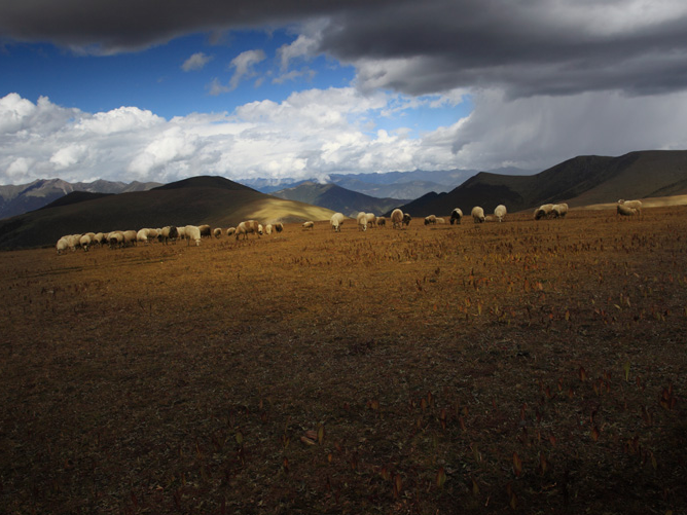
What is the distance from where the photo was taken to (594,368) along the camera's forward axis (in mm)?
6860

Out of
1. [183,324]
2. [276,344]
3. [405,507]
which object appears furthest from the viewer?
[183,324]

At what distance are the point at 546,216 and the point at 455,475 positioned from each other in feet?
147

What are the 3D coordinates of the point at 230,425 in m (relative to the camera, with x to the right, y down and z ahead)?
(-1.72, 2.56, 6.22)

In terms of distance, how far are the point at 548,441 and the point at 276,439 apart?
3.59 m

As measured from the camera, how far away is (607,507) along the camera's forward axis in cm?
412

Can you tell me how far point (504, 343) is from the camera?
8.29 metres

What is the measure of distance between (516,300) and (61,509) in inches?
412

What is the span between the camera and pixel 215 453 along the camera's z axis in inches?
219

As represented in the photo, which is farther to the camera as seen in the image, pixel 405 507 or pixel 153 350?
pixel 153 350

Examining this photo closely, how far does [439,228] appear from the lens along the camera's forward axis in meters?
39.1

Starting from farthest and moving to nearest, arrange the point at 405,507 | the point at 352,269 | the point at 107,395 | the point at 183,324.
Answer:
1. the point at 352,269
2. the point at 183,324
3. the point at 107,395
4. the point at 405,507

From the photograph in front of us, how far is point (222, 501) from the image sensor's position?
14.9 ft

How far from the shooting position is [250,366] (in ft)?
27.4

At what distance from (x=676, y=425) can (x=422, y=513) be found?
11.4 feet

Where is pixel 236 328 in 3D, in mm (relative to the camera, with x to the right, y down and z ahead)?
(-2862, 1895, 10859)

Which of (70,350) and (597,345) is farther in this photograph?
(70,350)

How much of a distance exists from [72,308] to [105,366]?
276 inches

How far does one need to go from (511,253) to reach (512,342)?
458 inches

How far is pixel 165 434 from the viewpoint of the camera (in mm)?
6114

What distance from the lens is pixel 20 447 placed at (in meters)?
6.08

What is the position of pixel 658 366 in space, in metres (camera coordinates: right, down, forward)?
(5.09, 1.77, 6.65)

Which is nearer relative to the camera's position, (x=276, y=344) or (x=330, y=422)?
(x=330, y=422)
